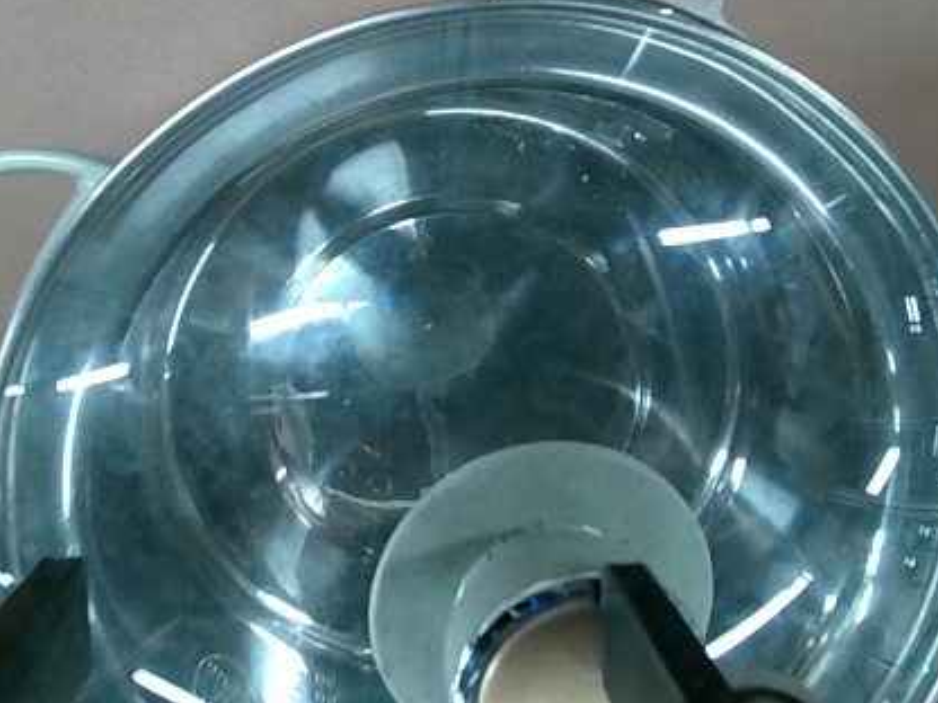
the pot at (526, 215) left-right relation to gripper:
right
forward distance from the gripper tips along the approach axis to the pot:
5.0 inches
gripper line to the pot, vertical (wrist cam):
up 2.4 inches
